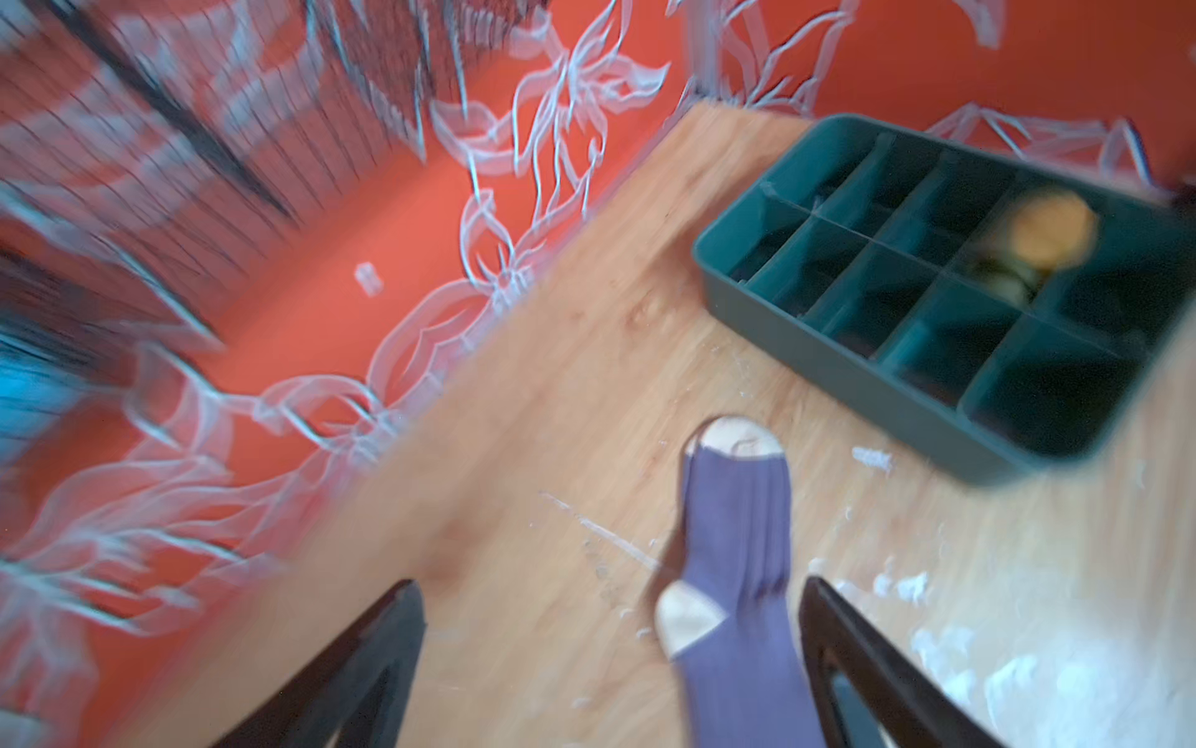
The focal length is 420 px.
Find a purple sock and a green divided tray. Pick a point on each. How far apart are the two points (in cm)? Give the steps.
Purple sock: at (724, 632), depth ≈ 31.2 cm
Green divided tray: at (1003, 364), depth ≈ 33.9 cm
Offset across the image ≈ 29.8 cm
Depth offset = 33.9 − 31.2 = 2.7 cm
Straight-line distance = √(offset across the image² + depth offset²) = √(29.8² + 2.7²) = 29.9 cm
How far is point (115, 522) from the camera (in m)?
0.35
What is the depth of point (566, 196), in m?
0.58
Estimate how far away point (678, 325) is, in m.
0.46
